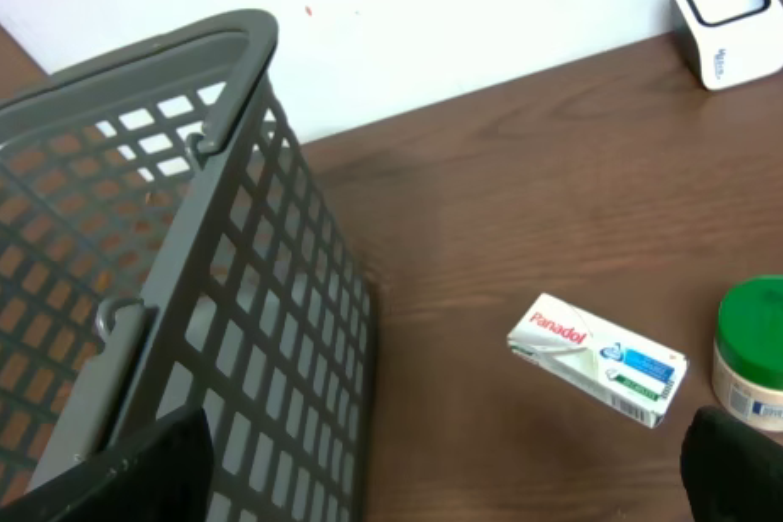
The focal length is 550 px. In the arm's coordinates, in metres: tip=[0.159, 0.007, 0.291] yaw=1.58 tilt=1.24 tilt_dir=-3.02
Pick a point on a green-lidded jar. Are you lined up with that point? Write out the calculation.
Green-lidded jar: at (780, 334)
Where the gripper would land if it went straight down: below the picture
Error right in the picture ≈ 0.130 m
Error up in the picture ≈ 0.134 m
Picture right, in the arm's axes = (cos(yaw), sin(yaw)) = (cos(1.58), sin(1.58)) = (-0.009, 1.000)
Picture up, in the arm's axes = (-sin(yaw), cos(yaw)) = (-1.000, -0.009)
Move = error right · picture right + error up · picture up = 0.130 · (-0.009, 1.000) + 0.134 · (-1.000, -0.009) = (-0.135, 0.129) m
Goal = tip + move = (0.159, 0.007) + (-0.135, 0.129) = (0.024, 0.136) m
Distance to move = √((-0.135)² + 0.129²) = 0.187 m
Lined up (within 0.02 m)? 0.187 ≥ 0.02, so no
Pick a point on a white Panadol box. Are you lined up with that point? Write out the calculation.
White Panadol box: at (604, 358)
Where the gripper would land if it went straight down: below the picture
Error right in the picture ≈ 0.034 m
Error up in the picture ≈ 0.168 m
Picture right, in the arm's axes = (cos(yaw), sin(yaw)) = (cos(1.58), sin(1.58)) = (-0.009, 1.000)
Picture up, in the arm's axes = (-sin(yaw), cos(yaw)) = (-1.000, -0.009)
Move = error right · picture right + error up · picture up = 0.034 · (-0.009, 1.000) + 0.168 · (-1.000, -0.009) = (-0.168, 0.032) m
Goal = tip + move = (0.159, 0.007) + (-0.168, 0.032) = (-0.009, 0.039) m
Distance to move = √((-0.168)² + 0.032²) = 0.171 m
Lined up (within 0.02 m)? 0.171 ≥ 0.02, so no
